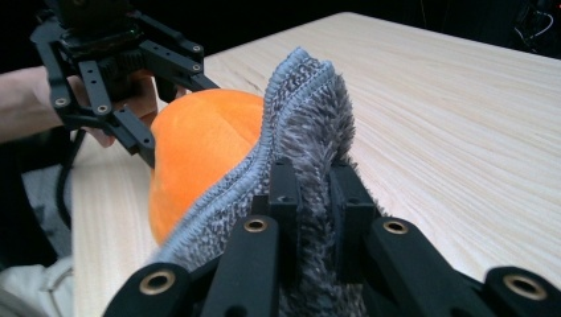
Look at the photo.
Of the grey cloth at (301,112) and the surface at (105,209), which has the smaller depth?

The grey cloth at (301,112)

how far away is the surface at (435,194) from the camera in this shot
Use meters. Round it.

Roughly 0.24 meters

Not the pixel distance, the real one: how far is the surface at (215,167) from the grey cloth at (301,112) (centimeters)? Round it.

Roughly 5 centimeters

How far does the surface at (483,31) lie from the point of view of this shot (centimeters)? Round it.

Roughly 130 centimeters

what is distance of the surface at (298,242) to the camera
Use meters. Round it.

Roughly 0.08 meters

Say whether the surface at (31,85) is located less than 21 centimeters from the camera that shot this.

No

